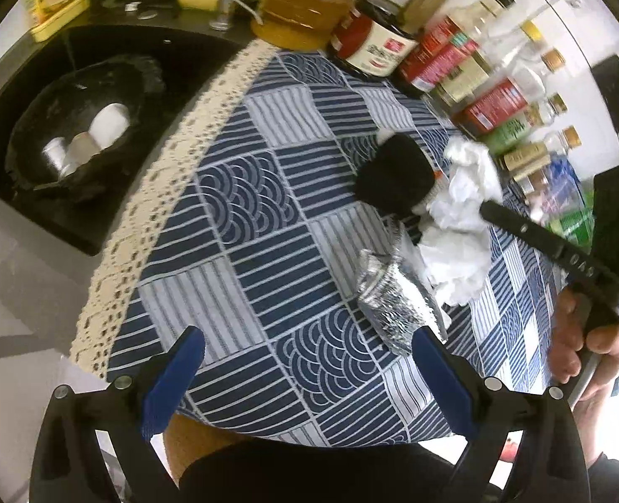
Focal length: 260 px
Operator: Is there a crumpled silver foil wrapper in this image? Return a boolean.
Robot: true
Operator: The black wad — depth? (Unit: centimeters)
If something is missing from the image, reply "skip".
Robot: 20.1 centimeters
